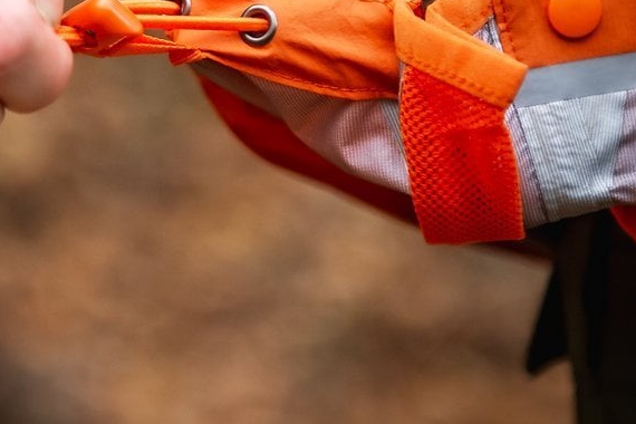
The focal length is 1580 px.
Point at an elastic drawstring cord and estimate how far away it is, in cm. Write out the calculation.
Pixel: (138, 17)
Edge pixels: (57, 28), (273, 25)
Apparent span = √((273 − 57)² + (28 − 25)²) = 216 px
Actual span ≈ 4.8 cm
Depth = focal length × actual span ÷ apparent span = 1580 × 4.8 ÷ 216 = 35.1 cm
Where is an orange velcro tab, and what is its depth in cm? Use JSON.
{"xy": [456, 132], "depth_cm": 34.7}
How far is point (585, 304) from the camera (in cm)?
40.8
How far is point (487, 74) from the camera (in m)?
0.34
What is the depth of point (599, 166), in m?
0.35
